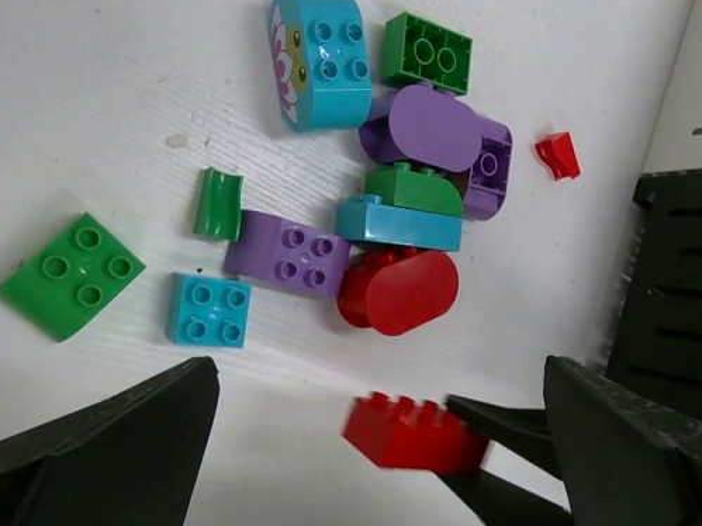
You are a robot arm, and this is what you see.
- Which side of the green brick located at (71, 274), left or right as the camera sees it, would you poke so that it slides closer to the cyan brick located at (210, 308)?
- Left.
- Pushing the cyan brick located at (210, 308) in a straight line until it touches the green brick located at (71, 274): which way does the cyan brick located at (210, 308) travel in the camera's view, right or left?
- Left.
